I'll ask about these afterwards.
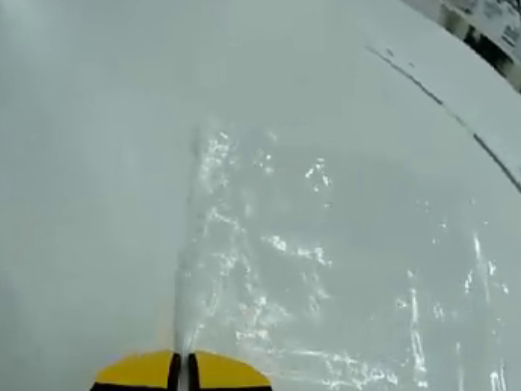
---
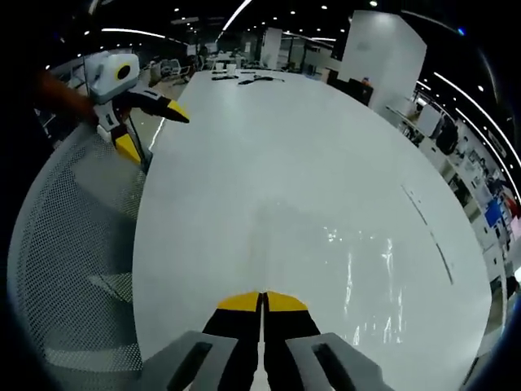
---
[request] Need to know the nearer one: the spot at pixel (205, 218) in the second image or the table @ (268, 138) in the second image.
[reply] the spot at pixel (205, 218) in the second image
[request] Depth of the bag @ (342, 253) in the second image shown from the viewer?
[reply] 217mm
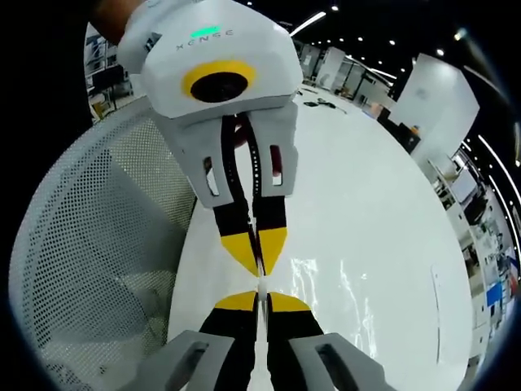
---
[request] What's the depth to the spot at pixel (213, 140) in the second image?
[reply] 342mm
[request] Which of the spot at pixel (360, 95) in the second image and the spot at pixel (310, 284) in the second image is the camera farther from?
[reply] the spot at pixel (360, 95) in the second image
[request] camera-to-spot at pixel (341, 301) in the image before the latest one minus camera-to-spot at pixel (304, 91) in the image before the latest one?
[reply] -595mm
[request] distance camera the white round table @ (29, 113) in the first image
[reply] 178mm
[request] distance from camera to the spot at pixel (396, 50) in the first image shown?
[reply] 421mm
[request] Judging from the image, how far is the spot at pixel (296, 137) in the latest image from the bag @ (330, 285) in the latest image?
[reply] 386mm
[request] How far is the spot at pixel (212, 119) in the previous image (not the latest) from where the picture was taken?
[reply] 409mm
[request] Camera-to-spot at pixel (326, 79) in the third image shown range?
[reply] 4341mm
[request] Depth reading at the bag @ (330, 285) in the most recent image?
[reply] 215mm
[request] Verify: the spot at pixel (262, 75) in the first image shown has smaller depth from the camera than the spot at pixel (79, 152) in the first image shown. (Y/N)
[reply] N
